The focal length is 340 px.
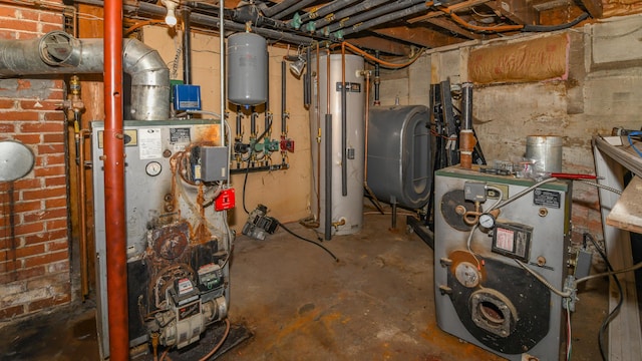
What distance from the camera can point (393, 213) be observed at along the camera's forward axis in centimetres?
382

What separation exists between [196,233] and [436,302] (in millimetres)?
1470

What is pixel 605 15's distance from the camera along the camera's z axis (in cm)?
271

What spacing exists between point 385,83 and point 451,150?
6.36 feet

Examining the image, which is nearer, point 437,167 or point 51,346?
point 51,346

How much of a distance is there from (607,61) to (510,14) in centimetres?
91

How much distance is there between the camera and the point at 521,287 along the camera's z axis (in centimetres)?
168

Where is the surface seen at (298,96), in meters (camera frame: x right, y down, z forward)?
(-0.27, -1.00, 4.01)

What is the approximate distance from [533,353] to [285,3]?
2675 mm

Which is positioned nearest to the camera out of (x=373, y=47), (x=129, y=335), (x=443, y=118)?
(x=129, y=335)

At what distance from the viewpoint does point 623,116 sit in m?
2.69

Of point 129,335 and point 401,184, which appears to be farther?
point 401,184

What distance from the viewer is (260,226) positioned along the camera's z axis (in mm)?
3617

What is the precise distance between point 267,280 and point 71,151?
1.67 m

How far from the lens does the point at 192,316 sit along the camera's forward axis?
1.72 meters

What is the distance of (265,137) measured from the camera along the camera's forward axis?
147 inches

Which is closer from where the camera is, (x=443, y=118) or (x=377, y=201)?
(x=443, y=118)

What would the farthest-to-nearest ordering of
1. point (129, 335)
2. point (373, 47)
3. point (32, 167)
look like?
1. point (373, 47)
2. point (32, 167)
3. point (129, 335)

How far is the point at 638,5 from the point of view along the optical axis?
8.43ft

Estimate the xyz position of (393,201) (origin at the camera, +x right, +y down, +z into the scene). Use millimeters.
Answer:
(818, 231, 3787)

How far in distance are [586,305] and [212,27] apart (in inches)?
144

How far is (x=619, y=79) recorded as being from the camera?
270 cm

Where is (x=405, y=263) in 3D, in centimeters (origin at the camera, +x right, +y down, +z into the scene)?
(75, 73, 298)
